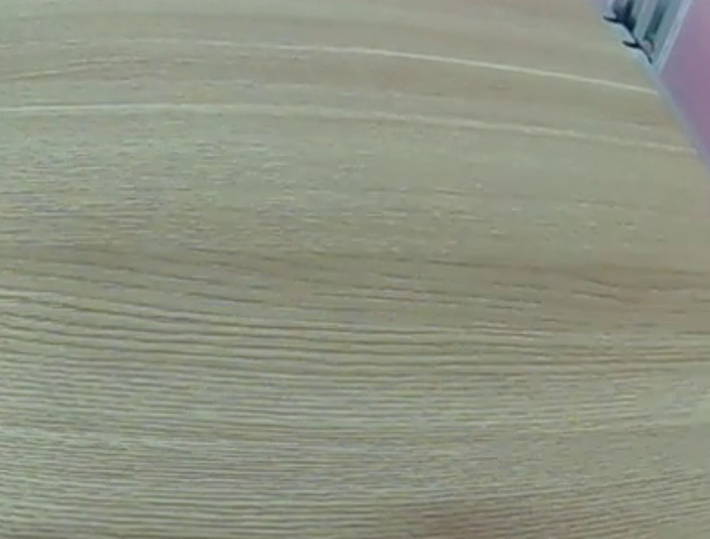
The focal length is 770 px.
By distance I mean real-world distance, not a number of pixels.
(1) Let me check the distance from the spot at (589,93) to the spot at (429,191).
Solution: 125 millimetres
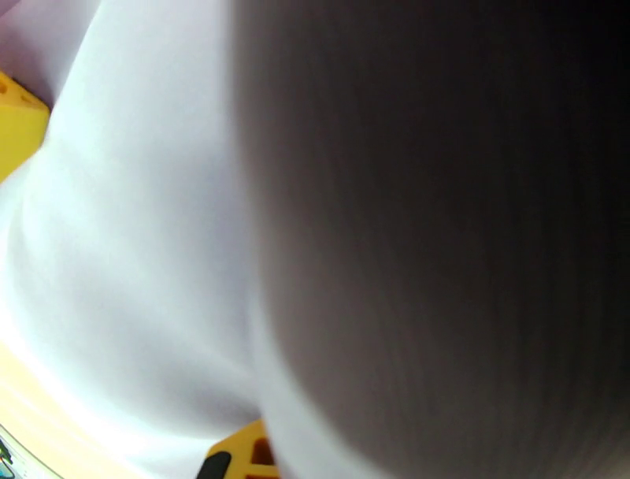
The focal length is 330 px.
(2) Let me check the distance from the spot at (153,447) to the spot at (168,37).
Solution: 154 millimetres
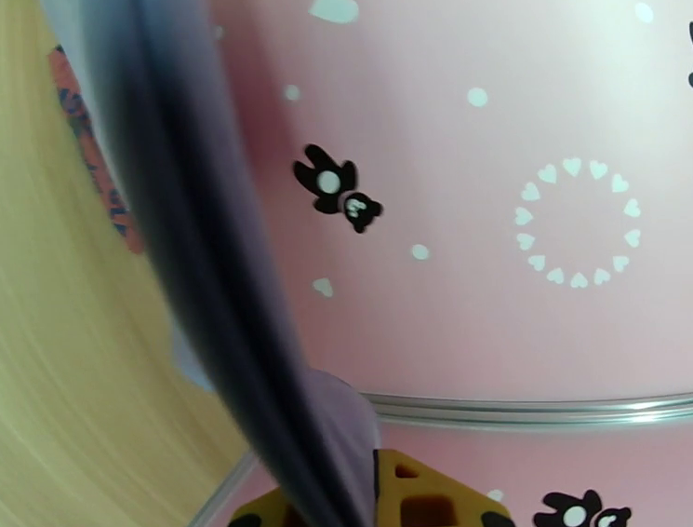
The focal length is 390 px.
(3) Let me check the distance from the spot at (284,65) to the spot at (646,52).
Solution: 471 millimetres
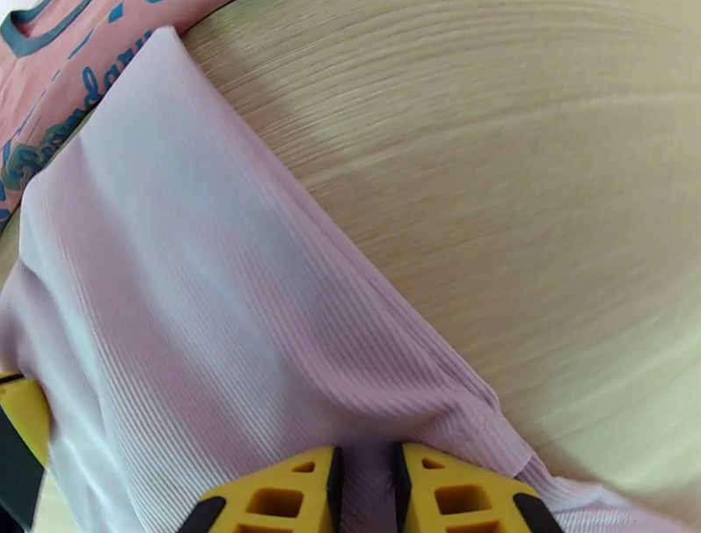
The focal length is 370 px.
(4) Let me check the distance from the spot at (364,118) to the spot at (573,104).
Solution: 64 millimetres
